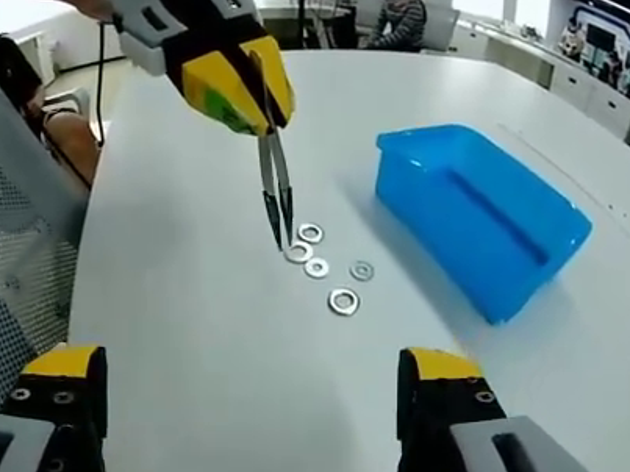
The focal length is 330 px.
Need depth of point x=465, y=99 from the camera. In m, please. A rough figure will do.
The depth is 0.54 m.
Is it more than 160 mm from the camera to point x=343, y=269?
Yes
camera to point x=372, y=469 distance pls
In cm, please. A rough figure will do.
It's 13 cm away.
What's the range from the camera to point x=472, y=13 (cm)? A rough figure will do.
Approximately 381 cm.
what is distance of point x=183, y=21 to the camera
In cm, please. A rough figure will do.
Maybe 14 cm.
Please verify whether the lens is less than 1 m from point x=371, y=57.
Yes
